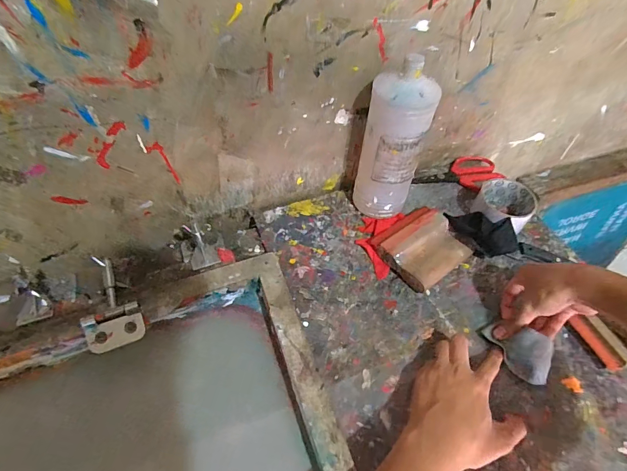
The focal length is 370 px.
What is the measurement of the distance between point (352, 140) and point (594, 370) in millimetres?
433

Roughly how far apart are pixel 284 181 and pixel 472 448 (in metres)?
0.41

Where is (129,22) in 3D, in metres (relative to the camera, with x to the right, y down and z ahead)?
(-0.170, -0.197, 0.346)

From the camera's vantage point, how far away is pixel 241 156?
1.669 feet

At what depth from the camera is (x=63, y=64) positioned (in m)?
0.35

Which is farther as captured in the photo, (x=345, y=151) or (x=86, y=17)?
(x=345, y=151)

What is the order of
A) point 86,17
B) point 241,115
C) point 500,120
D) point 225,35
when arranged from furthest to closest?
point 500,120 > point 241,115 > point 225,35 > point 86,17

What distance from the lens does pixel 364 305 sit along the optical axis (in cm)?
49.7

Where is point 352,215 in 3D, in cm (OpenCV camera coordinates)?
(6.1, -3.2, 58.9)

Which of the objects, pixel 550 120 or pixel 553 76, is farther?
pixel 550 120

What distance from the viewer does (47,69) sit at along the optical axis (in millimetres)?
348

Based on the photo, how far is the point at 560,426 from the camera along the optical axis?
415mm

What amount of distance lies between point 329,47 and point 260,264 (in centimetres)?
27.7

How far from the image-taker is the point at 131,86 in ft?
1.26

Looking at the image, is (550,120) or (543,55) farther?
(550,120)

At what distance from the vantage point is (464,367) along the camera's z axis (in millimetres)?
410

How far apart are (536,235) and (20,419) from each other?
28.45 inches

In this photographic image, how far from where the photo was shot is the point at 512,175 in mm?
791

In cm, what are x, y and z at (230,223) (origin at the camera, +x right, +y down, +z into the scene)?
(-13.2, -1.9, 59.4)

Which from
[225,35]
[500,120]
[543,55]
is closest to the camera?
[225,35]

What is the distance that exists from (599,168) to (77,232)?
1.00 m

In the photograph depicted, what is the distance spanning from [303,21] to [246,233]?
0.986 ft

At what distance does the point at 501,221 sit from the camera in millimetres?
545
